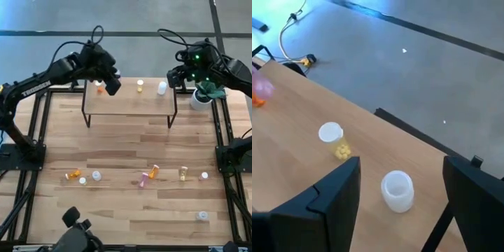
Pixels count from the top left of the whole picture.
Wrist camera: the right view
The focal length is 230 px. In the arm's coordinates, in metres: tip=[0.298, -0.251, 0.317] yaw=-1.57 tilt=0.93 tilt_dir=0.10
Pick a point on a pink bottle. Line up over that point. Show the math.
Pink bottle: at (257, 82)
Spot straight below the gripper: (415, 225)
Offset right in the image ~ -0.170 m
Offset up in the image ~ 0.141 m
Image right, in the arm's axes = (cos(yaw), sin(yaw)) = (cos(-1.57), sin(-1.57)) = (0.001, -1.000)
Image up, in the arm's axes = (-sin(yaw), cos(yaw)) = (1.000, 0.001)
Move = offset right * image right + offset up * image up = -0.170 * (0.001, -1.000) + 0.141 * (1.000, 0.001) = (0.141, 0.170) m
New position = tip + move = (0.298, -0.251) + (0.141, 0.170) = (0.439, -0.081) m
Distance to move = sqrt(0.141**2 + 0.170**2) = 0.221 m
Lined up already (within 0.02 m)? 0.221 >= 0.02, so no
